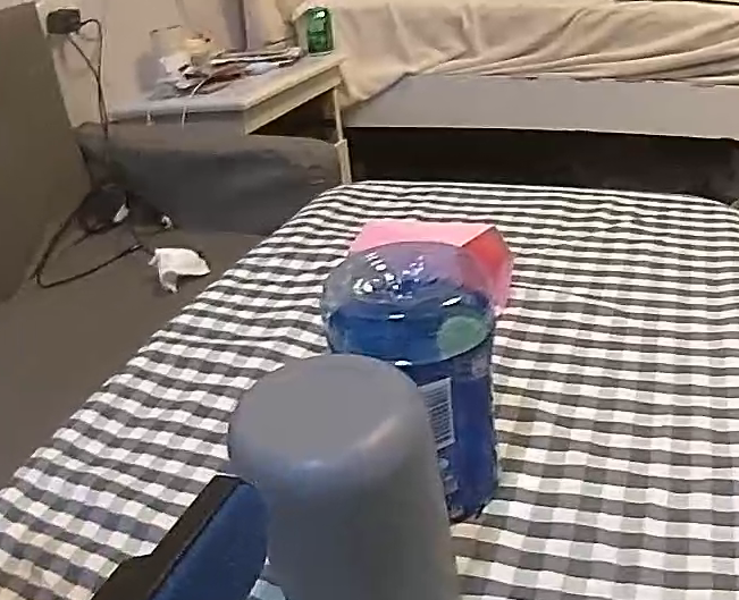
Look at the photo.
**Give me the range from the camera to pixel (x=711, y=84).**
Roughly 57.0 inches

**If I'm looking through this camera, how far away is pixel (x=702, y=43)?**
Roughly 56.1 inches

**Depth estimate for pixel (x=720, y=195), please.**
Roughly 69.2 inches

